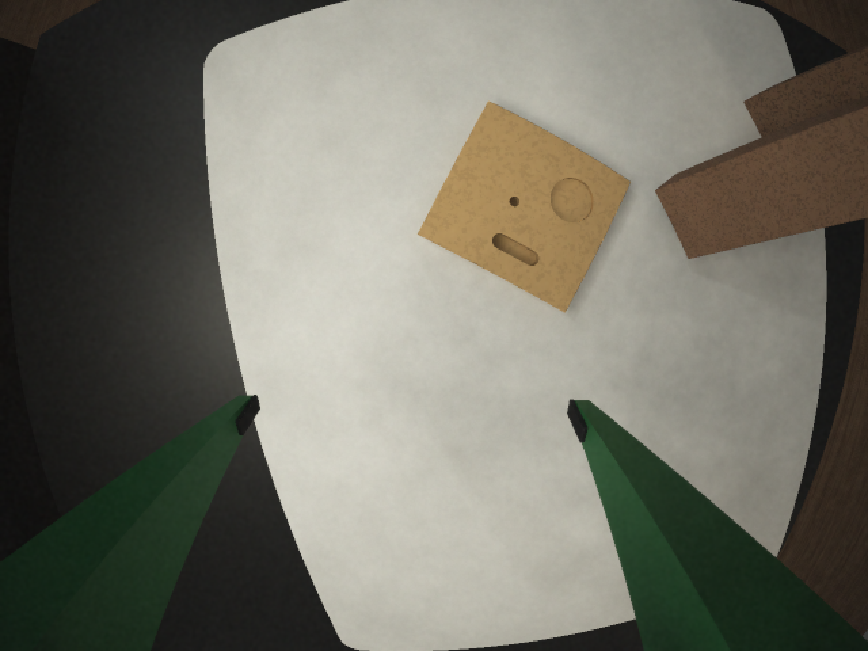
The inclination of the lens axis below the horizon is 79 deg.
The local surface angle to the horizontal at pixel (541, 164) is 0 deg.
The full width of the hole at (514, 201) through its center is 0.2 inches.
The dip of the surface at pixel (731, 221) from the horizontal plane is 64 deg.
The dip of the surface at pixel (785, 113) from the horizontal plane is 90 deg.
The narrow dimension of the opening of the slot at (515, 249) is 0.3 inches.
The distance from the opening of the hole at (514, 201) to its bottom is 0.3 inches.
